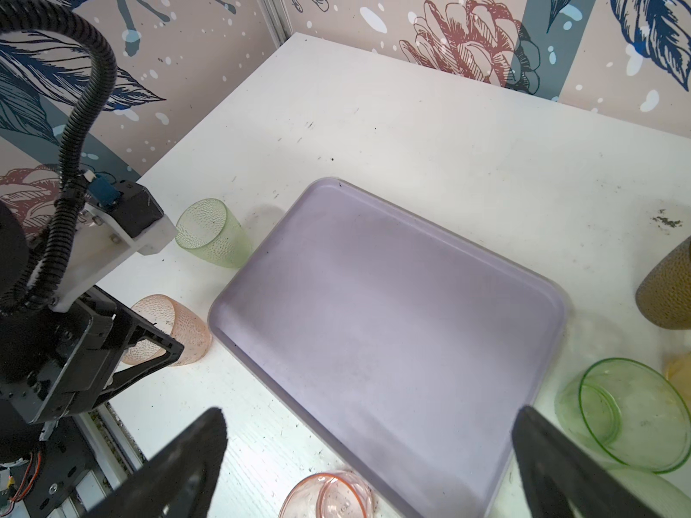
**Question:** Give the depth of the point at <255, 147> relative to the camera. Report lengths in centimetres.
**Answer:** 55.2 cm

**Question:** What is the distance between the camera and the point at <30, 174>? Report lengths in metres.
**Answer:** 0.539 m

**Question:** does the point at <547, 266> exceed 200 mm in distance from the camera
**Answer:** yes

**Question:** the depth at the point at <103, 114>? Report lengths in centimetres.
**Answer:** 57.1 cm

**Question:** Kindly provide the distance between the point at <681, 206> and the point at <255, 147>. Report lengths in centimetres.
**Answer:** 63.5 cm

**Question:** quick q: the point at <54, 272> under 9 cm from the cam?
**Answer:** no

